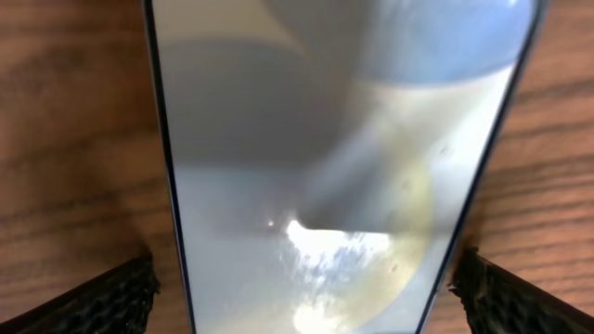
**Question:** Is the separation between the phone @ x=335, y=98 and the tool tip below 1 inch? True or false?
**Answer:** False

